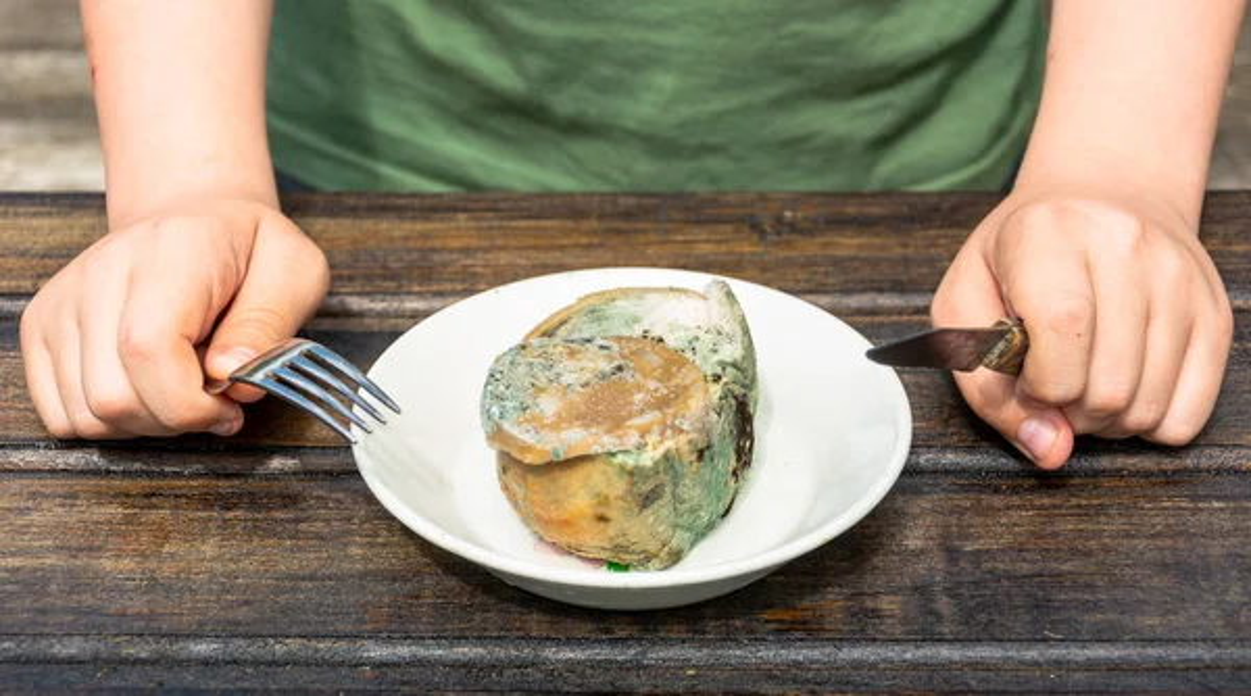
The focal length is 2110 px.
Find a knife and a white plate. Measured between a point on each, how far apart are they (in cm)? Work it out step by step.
Knife: pixel (960, 349), depth ≈ 60.4 cm
White plate: pixel (774, 507), depth ≈ 59.6 cm
Gap in the image plane ≈ 7.0 cm
Depth gap = 60.4 − 59.6 = 0.8 cm
Total distance = √(gap in the image plane² + depth gap²) = √(7.0² + 0.8²) = 7.0 cm
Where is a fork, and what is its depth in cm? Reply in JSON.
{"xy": [305, 388], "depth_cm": 60.8}
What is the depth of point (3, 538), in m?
0.597
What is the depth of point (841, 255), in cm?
73.8
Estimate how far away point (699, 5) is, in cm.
79.9
